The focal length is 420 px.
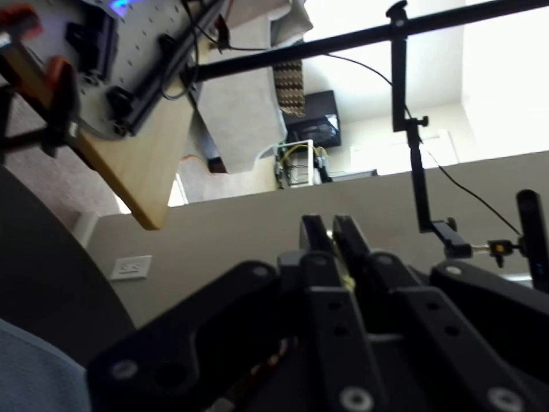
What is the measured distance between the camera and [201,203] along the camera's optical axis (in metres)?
1.423

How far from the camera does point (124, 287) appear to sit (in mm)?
1286

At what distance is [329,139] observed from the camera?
455.5cm

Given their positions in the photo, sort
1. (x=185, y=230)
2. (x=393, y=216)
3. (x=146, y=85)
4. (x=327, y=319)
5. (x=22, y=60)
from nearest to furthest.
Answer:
(x=327, y=319) < (x=22, y=60) < (x=146, y=85) < (x=393, y=216) < (x=185, y=230)

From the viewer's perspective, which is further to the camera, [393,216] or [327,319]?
[393,216]

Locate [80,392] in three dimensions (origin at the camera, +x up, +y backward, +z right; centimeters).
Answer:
(-3.4, -7.5, -3.6)

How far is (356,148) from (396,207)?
380.8 centimetres

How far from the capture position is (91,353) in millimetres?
385

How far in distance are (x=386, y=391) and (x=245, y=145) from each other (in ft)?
7.967

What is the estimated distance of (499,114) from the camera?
4.032m

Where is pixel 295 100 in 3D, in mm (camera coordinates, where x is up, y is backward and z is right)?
(748, -2984, 145)

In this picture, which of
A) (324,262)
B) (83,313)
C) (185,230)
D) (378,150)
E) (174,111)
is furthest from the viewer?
(378,150)

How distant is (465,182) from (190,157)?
5.813 feet

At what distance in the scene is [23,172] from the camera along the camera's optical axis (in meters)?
1.286

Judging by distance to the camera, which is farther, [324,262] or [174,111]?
[174,111]

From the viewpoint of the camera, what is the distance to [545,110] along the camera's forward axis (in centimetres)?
347.4

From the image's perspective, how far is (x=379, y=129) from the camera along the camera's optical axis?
16.103ft

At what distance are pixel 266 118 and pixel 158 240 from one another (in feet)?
3.848

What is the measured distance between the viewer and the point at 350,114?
16.116 feet

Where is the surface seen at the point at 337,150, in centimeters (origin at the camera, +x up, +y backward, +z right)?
(64.0, -490.2, 72.0)

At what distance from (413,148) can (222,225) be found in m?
0.632

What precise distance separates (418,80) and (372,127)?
2.311ft

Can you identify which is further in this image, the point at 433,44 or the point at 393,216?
the point at 433,44
